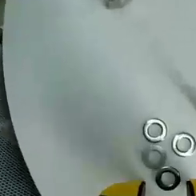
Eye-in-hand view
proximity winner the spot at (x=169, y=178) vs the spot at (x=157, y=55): spot at (x=169, y=178)
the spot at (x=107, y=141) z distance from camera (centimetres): 14
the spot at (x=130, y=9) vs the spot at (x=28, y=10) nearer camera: spot at (x=130, y=9)
